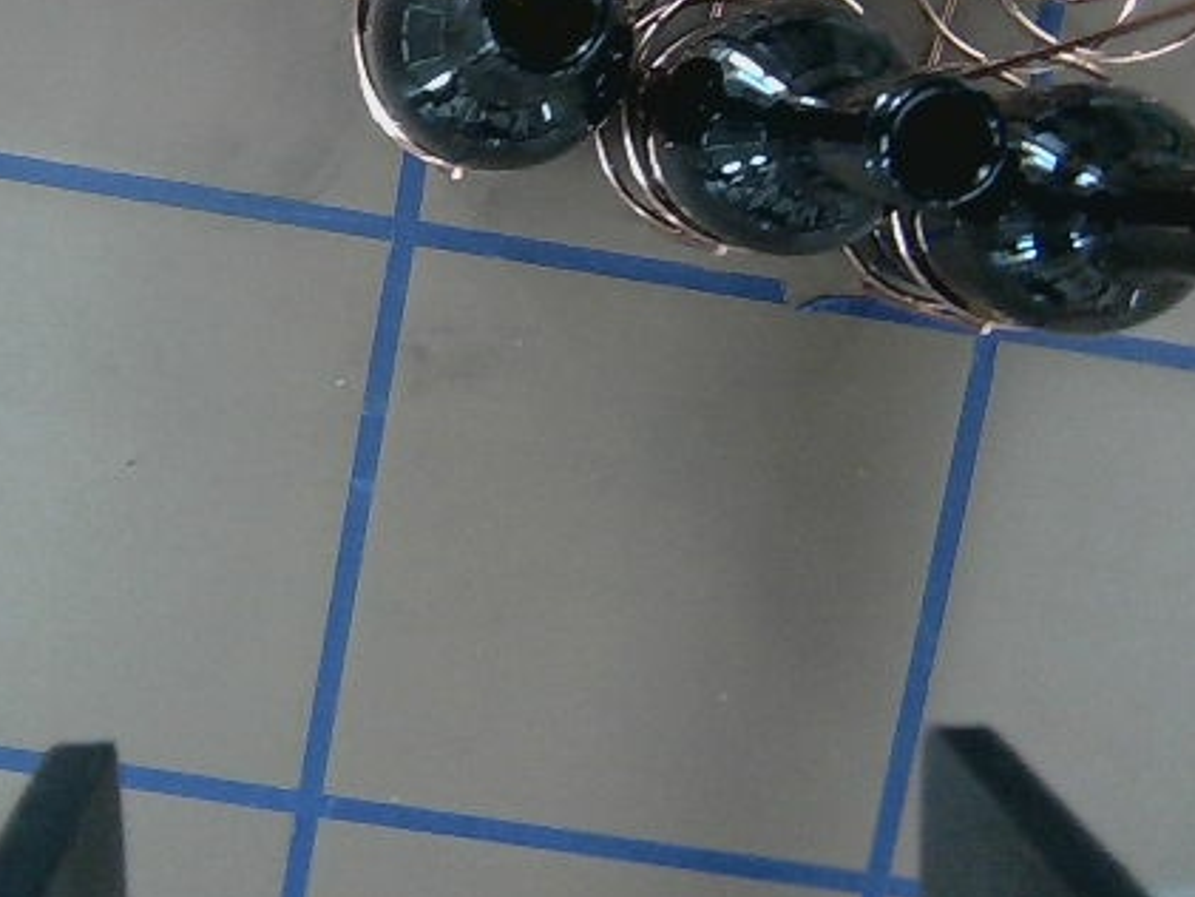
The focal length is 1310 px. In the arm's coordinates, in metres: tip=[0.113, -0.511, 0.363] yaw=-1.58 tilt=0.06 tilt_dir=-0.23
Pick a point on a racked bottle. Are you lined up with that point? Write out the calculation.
Racked bottle: at (790, 123)
Spot straight below the gripper: (437, 395)
Offset right in the image ≈ 0.084 m
Offset up in the image ≈ 0.091 m
Image right, in the arm's axes = (cos(yaw), sin(yaw)) = (cos(-1.58), sin(-1.58)) = (-0.009, -1.000)
Image up, in the arm's axes = (-sin(yaw), cos(yaw)) = (1.000, -0.009)
Move = offset right * image right + offset up * image up = 0.084 * (-0.009, -1.000) + 0.091 * (1.000, -0.009) = (0.090, -0.085) m
Target = tip + move = (0.113, -0.511) + (0.090, -0.085) = (0.203, -0.596) m
Distance to move = sqrt(0.090^2 + (-0.085)^2) = 0.124 m
Lined up (within 0.02 m)? 0.124 >= 0.02, so no
